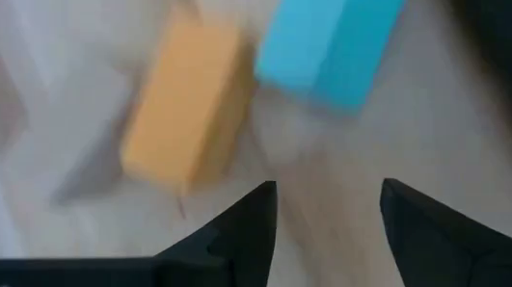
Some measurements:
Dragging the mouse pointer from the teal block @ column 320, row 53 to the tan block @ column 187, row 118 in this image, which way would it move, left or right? Left.
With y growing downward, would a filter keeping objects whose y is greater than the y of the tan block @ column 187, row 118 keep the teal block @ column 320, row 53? No.
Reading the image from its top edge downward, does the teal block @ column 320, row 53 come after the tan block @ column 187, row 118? No.
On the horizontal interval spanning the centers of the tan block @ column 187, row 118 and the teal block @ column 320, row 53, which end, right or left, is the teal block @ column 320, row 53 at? Right.
